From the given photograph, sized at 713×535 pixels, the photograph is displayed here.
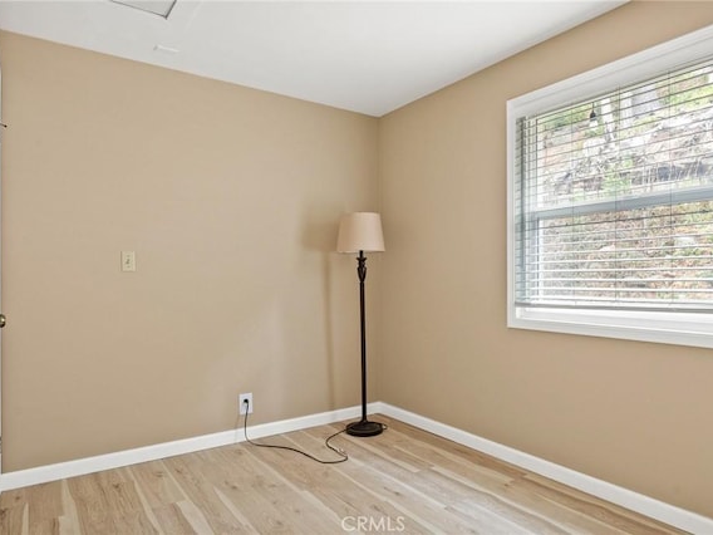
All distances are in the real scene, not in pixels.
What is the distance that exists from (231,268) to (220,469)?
4.01 feet

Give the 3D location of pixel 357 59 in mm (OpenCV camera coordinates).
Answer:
(5, -1217, 2988)

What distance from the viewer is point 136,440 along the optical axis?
3.03 metres

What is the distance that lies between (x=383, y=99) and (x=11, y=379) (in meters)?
2.84

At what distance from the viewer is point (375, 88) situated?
3.45 meters

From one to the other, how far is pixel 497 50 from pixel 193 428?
2.90 m

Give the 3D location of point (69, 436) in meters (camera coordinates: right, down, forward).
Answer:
(-1.56, 0.92, 2.83)

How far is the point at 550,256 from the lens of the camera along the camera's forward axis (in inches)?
109

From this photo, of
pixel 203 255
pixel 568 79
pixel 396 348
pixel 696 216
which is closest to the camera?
pixel 696 216

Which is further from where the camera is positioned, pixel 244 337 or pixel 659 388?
pixel 244 337

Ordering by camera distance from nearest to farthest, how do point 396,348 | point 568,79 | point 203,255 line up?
point 568,79, point 203,255, point 396,348

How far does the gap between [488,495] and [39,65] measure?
10.6 feet

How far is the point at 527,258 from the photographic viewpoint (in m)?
2.88

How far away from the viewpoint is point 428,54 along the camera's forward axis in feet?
9.58

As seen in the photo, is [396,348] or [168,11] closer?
[168,11]

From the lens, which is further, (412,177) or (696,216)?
(412,177)

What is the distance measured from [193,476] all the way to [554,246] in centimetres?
234

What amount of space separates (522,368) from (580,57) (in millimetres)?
1684

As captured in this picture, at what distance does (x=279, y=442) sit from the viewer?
3350mm

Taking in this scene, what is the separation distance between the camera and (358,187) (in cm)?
395

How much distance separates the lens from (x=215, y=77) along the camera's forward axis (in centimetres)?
329

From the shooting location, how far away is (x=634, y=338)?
230 centimetres

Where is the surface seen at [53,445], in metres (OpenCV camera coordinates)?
(-1.62, 0.95, 2.79)
